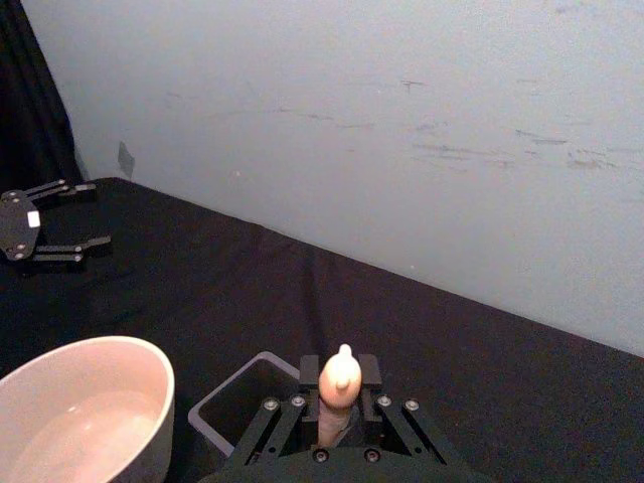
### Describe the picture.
A dark gripper holds a small pale object over a black-covered surface, with a light pinkish bowl, a dark square container and another gripper nearby, against a scuffed pale wall.

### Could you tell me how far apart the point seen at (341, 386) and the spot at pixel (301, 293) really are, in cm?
31.1 cm

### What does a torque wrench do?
It tightens a bolt or nut to a set amount of torque.

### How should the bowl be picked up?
Grip it gently by the rim and keep it level as you lift.

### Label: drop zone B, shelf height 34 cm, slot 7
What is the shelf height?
34 cm

